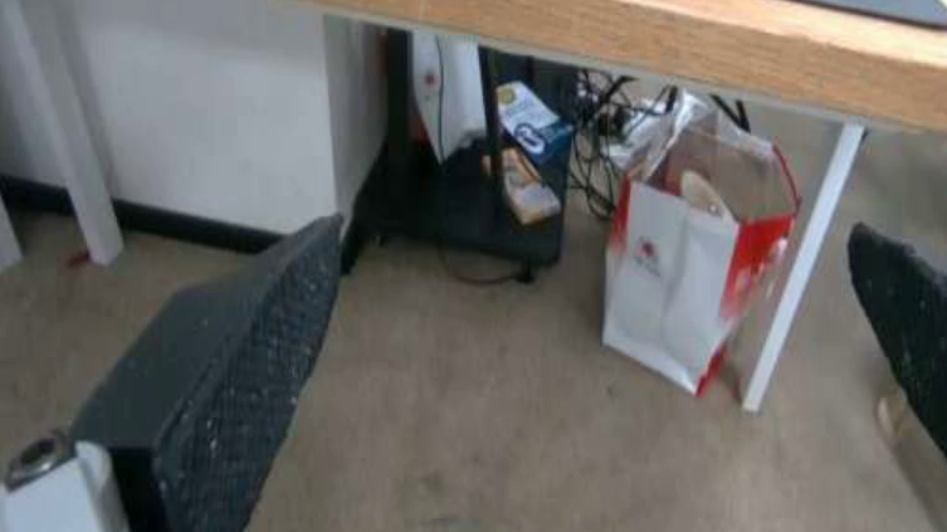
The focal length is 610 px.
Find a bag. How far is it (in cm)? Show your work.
Pixel: (675, 271)
Opposite edges: (618, 202), (766, 285)
Size in pixels = √((766 − 618)² + (285 − 202)²) = 170 px
Physical size ≈ 29.0 cm
Depth = focal length × physical size ÷ size in pixels = 610 × 29.0 ÷ 170 = 104.1 cm
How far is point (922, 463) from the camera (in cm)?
113.4
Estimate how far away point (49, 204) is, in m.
1.244
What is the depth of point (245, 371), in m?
0.078
